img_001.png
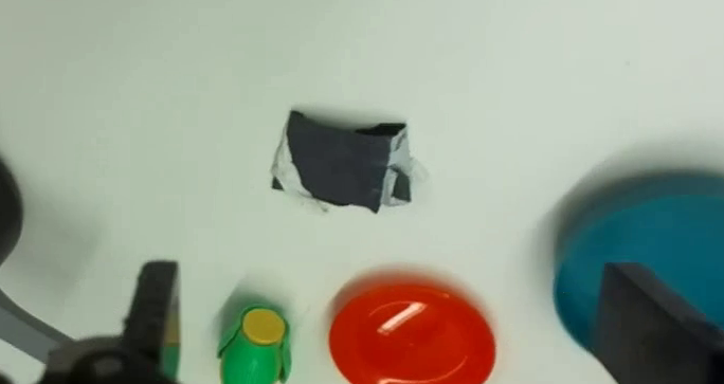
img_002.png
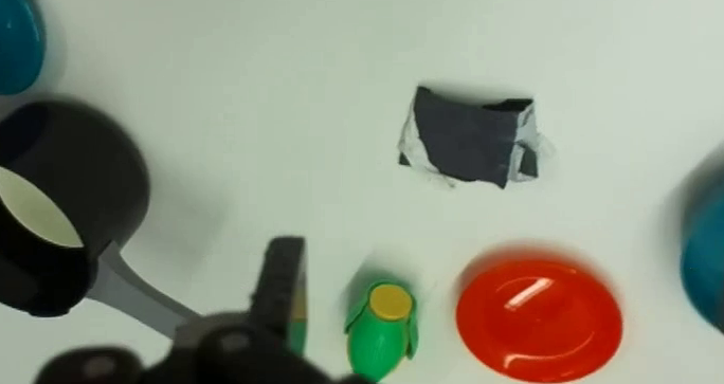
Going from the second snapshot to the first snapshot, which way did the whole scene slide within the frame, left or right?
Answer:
left
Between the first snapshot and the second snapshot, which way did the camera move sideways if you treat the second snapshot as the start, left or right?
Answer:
right
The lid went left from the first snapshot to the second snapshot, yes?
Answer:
no
